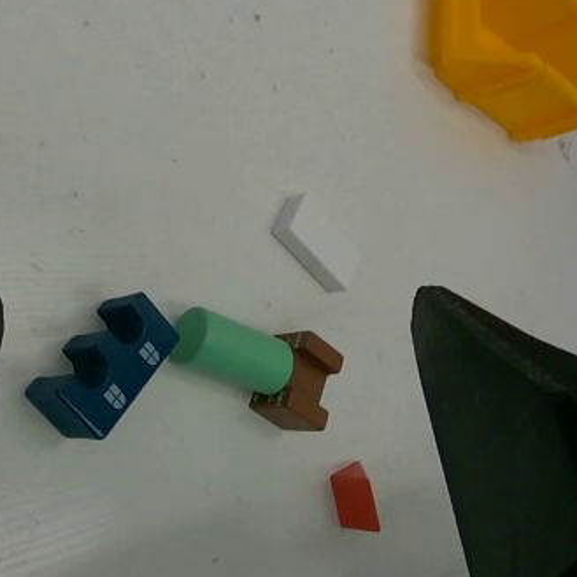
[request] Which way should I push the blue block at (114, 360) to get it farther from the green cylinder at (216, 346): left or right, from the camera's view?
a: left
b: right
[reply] a
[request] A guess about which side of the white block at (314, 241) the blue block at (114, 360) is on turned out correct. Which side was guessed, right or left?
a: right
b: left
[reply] b
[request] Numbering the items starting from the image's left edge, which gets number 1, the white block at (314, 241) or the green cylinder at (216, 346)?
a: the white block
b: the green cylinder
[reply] b
